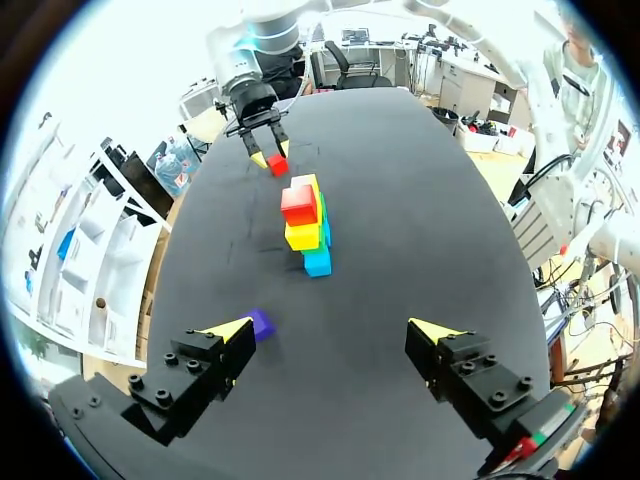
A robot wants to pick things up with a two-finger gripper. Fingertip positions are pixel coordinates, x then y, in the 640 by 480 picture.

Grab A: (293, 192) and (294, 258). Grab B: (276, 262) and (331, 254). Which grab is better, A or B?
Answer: A

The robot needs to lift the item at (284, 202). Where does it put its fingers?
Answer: [[277, 227], [329, 220]]

